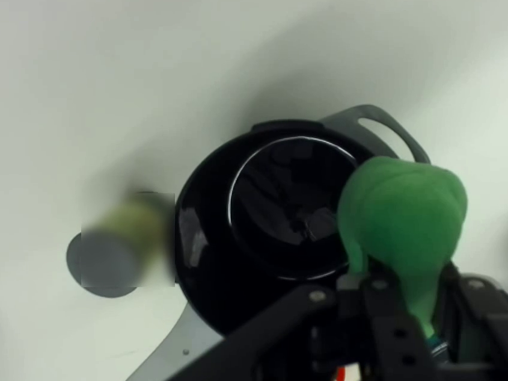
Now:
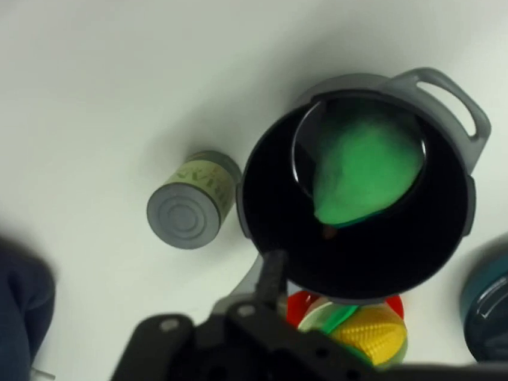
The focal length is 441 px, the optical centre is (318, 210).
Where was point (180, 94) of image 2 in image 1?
[119, 135]
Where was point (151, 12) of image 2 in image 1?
[92, 53]
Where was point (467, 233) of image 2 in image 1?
hidden
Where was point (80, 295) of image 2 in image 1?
[13, 331]
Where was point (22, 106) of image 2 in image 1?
out of view
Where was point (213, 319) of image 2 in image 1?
on the gripper
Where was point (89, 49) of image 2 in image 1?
[29, 85]
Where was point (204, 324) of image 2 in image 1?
on the gripper
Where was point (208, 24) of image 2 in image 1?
[149, 68]
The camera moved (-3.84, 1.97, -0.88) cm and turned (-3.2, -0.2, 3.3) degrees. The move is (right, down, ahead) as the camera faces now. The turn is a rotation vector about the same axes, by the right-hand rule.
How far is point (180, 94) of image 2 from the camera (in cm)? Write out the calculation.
Same point in image 1: (119, 135)
Lens distortion: small
With the camera's turn undone = (119, 135) rotated by (3.2, 0.2, -3.3) degrees = (114, 121)
Shift in x = 114 - 180 = -66 px
Pixels from centre = 114 - 318 = -204 px
Depth = (focal length * move right - pixels from centre * move ahead) / shift = (441 * (-3.84) - (-204) * (-0.88)) / (-66) = (-1693.44 - 179.52) / (-66) = -1872.96 / (-66) = 28.4 cm
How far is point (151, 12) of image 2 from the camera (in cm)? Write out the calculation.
Same point in image 1: (92, 53)
Lens distortion: small
With the camera's turn undone = (92, 53) rotated by (3.2, 0.2, -3.3) degrees = (80, 39)
Shift in x = 80 - 151 = -71 px
Pixels from centre = 80 - 318 = -238 px
Depth = (focal length * move right - pixels from centre * move ahead) / shift = (441 * (-3.84) - (-238) * (-0.88)) / (-71) = (-1693.44 - 209.44) / (-71) = -1902.88 / (-71) = 26.8 cm
